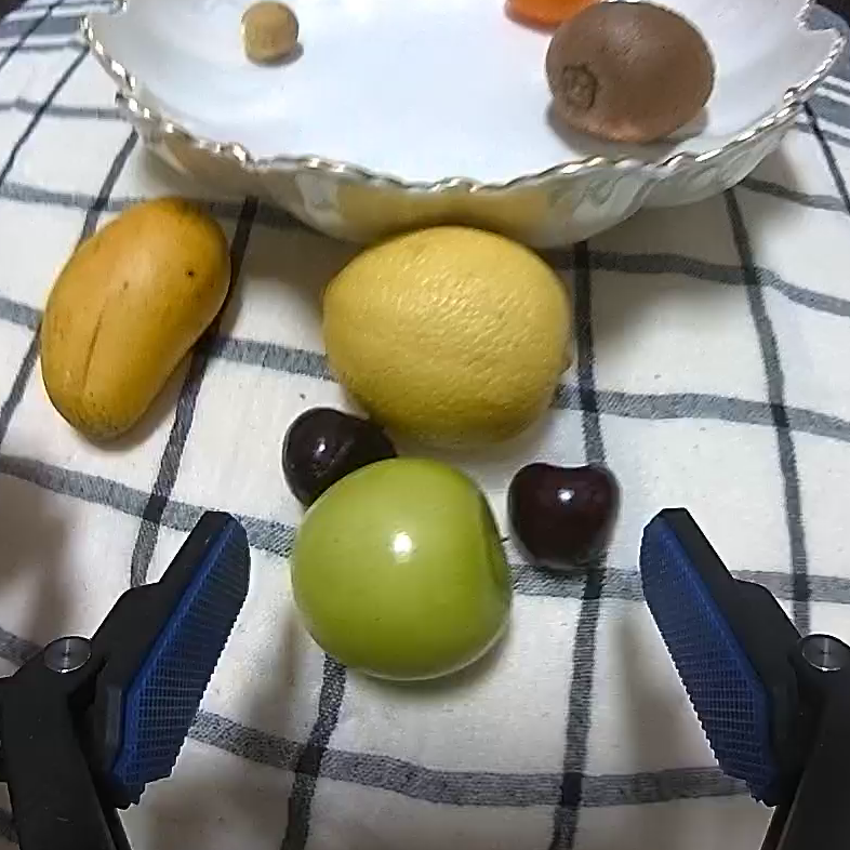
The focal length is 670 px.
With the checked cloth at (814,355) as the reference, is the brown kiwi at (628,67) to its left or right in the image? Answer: Left
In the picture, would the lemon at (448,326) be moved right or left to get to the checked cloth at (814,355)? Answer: Right
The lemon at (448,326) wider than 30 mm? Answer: Yep
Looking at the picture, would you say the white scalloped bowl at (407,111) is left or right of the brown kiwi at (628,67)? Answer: Left
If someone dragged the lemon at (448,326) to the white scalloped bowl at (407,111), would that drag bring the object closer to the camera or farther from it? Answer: Farther
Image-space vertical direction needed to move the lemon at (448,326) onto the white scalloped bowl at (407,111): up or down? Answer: Up
